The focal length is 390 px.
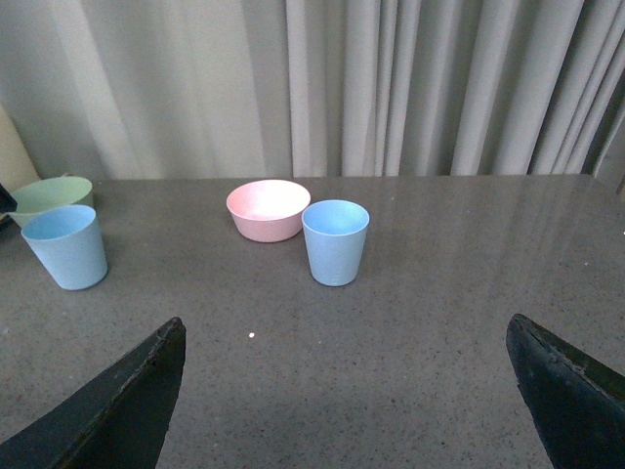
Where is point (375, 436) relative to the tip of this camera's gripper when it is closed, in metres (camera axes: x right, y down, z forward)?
(0.043, 0.136, 0.211)

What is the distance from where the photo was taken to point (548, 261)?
50.1cm

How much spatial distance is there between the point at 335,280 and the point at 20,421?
1.053ft

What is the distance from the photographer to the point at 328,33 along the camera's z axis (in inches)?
23.44

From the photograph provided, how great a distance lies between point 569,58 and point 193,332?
670mm

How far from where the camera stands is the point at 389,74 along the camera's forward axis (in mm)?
604

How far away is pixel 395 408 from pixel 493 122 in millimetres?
550

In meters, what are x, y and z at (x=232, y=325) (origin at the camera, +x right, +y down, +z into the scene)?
(-0.085, 0.092, 0.413)

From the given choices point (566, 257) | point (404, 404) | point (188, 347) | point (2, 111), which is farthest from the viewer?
point (2, 111)

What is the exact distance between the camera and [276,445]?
30.7 centimetres

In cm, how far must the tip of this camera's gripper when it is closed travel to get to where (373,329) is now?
31.8

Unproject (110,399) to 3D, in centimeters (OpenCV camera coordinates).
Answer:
(-3.6, 2.9, 6.9)

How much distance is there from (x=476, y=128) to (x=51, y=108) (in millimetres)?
736

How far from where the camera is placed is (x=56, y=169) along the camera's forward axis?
2.432 feet

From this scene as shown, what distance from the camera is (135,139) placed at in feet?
2.252

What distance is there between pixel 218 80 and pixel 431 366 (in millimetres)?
531

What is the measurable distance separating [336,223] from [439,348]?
0.185 metres

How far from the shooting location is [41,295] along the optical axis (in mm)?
458

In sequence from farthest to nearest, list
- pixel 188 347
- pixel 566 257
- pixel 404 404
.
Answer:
pixel 566 257
pixel 188 347
pixel 404 404

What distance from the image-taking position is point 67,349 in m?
0.390

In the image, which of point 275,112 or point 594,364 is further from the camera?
point 275,112

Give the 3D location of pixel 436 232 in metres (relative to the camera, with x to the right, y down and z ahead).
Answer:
(0.178, -0.010, 0.562)

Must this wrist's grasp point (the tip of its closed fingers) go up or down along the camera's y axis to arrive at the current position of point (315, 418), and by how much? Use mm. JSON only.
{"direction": "down", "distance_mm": 128}

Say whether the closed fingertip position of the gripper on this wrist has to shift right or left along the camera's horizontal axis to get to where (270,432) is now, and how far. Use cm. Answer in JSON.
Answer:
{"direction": "left", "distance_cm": 4.2}

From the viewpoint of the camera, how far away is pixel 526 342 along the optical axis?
9.1 cm

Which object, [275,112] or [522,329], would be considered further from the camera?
[275,112]

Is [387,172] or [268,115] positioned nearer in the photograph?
[268,115]
